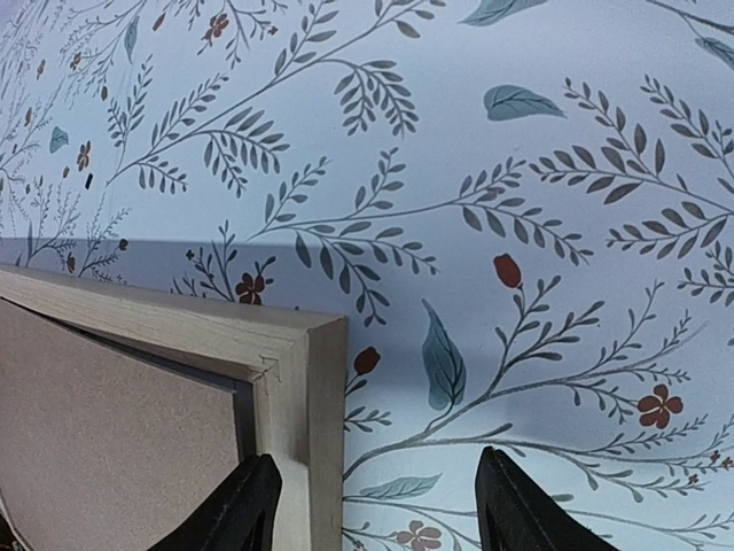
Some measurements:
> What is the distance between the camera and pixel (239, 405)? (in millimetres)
105 millimetres
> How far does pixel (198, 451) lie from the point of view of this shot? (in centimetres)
11.0 centimetres
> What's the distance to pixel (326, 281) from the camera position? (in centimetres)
12.2 centimetres
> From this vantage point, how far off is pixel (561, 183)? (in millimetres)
97 millimetres
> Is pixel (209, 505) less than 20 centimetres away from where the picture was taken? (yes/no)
Yes
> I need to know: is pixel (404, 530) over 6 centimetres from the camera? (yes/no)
Yes
